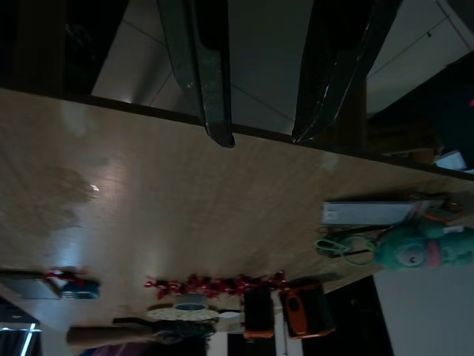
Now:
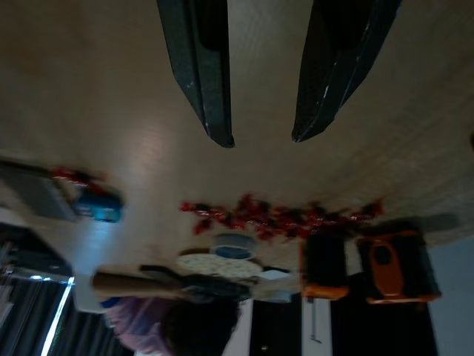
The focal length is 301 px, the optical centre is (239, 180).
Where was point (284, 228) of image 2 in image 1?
[224, 290]
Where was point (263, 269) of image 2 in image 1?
[219, 312]
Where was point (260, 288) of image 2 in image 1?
[222, 323]
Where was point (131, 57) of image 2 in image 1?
[107, 229]
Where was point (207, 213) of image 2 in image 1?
[165, 287]
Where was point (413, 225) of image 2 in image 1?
[313, 279]
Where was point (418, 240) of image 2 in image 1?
[316, 291]
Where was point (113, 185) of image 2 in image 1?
[92, 276]
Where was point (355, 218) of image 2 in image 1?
[271, 281]
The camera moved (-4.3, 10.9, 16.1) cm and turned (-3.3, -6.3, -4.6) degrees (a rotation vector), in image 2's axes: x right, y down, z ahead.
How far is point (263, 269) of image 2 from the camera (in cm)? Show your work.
In image 1: (219, 312)
Lens distortion: small
Without the rotation = (219, 312) rotated by (3.3, 6.3, 4.6) degrees = (243, 291)
Disparity in y = 291 − 269 = 22 px
Pixels from centre = 291 − 180 = 111 px
Depth = (focal length × move down − pixels from centre × move ahead) ÷ disparity = (301 × 10.9 − 111 × 16.1) ÷ 22 = (3280.9 − 1787.1) ÷ 22 = 1493.8 ÷ 22 = 67.9 cm
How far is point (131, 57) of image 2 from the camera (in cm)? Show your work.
In image 1: (107, 229)
Lens distortion: small
Without the rotation = (107, 229) rotated by (3.3, 6.3, 4.6) degrees = (143, 201)
Disparity in y = 201 − 57 = 144 px
Pixels from centre = 201 − 180 = 21 px
Depth = (focal length × move down − pixels from centre × move ahead) ÷ disparity = (301 × 10.9 − 21 × 16.1) ÷ 144 = (3280.9 − 338.1) ÷ 144 = 2942.8 ÷ 144 = 20.4 cm
